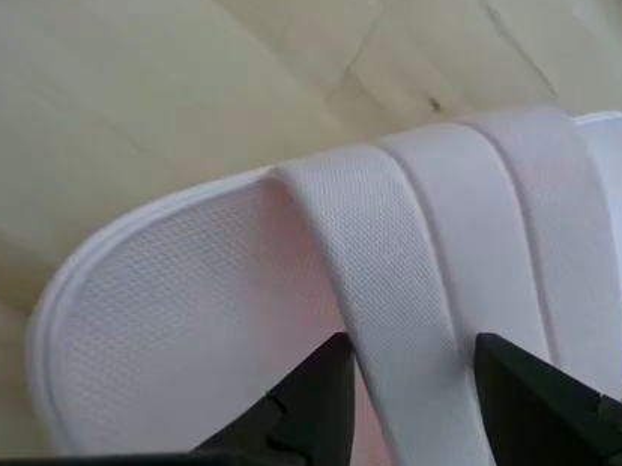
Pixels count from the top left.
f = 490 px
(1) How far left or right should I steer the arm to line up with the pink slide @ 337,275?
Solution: Approximately 0.7in left.
